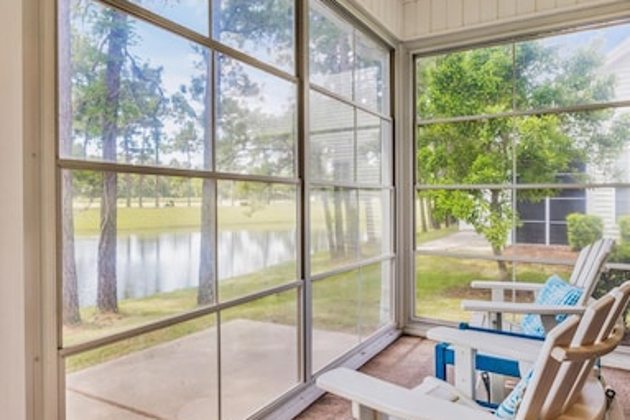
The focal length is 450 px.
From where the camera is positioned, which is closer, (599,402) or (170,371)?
(599,402)

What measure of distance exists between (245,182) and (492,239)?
230cm

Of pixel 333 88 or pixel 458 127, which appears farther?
pixel 458 127

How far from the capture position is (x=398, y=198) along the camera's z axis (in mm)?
3947

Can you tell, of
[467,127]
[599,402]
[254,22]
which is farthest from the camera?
[467,127]

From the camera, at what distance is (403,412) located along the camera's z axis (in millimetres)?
1088

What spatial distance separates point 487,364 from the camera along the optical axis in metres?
1.90

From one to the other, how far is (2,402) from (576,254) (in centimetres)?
345

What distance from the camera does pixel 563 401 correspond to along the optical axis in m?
1.13

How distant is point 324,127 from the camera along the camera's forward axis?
2952 millimetres

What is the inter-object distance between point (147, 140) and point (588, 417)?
1.67 m

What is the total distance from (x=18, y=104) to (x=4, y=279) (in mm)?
514

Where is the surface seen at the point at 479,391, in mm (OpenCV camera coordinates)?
(864, 944, 2326)

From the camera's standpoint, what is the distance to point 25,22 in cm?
135

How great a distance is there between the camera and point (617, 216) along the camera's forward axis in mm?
3171

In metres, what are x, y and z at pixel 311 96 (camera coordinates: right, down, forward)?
(-0.02, -0.72, 2.80)

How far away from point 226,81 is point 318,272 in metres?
1.33

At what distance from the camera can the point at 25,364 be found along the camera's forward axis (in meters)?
1.36

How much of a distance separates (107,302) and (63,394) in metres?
0.31

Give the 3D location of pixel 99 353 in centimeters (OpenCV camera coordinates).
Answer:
(-73, 49, 156)

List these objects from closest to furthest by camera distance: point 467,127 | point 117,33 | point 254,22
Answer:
point 117,33
point 254,22
point 467,127

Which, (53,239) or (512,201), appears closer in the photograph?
(53,239)

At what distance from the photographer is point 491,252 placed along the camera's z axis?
362 cm
